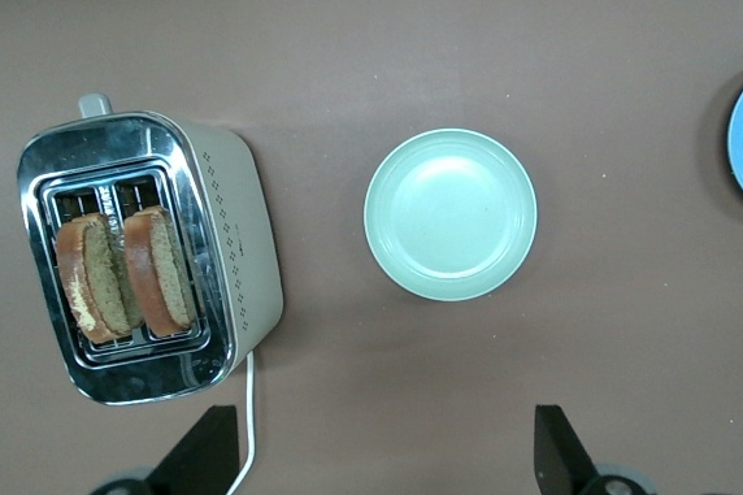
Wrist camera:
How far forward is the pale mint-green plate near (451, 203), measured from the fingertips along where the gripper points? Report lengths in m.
approx. 0.434 m
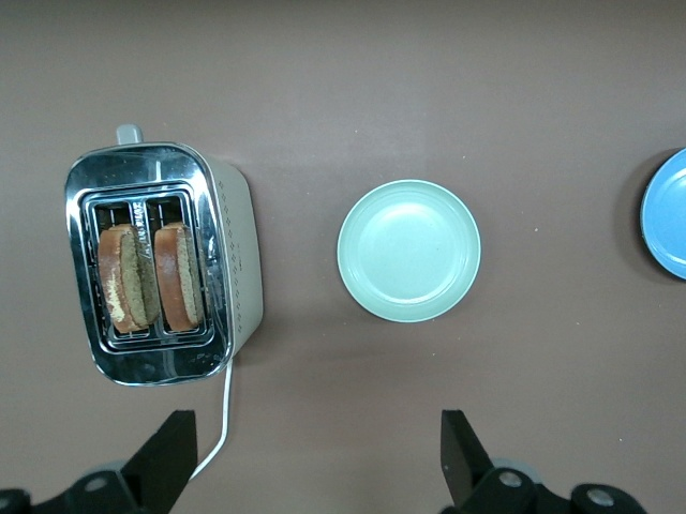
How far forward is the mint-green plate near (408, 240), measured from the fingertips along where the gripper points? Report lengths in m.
approx. 0.430 m
